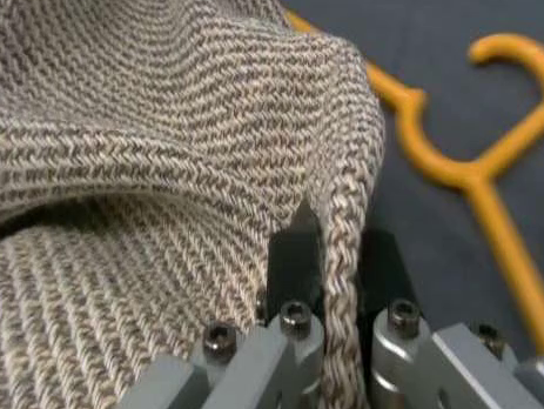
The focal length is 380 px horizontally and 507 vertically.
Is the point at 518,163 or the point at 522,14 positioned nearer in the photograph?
the point at 518,163

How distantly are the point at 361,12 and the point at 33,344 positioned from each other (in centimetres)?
28.3

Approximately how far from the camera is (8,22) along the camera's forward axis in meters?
0.153

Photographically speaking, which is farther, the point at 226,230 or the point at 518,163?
the point at 518,163

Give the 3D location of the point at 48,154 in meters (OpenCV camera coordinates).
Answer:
(-0.081, -0.014, 0.142)

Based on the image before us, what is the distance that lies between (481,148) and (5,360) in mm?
252

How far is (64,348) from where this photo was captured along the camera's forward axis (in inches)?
4.81

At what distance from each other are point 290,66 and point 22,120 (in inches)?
4.05

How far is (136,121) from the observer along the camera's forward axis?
0.166 metres

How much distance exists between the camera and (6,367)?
12.0 centimetres

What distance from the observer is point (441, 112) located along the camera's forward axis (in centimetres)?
25.2

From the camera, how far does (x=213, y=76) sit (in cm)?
16.4

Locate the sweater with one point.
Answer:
[92,119]

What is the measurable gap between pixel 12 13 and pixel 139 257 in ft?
0.285

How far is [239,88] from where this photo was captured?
16.0 cm

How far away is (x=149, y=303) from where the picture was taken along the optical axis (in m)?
0.135

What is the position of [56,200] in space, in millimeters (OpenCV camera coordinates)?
(-81, -1, 147)

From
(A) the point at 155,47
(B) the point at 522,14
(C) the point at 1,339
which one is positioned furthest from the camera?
(B) the point at 522,14
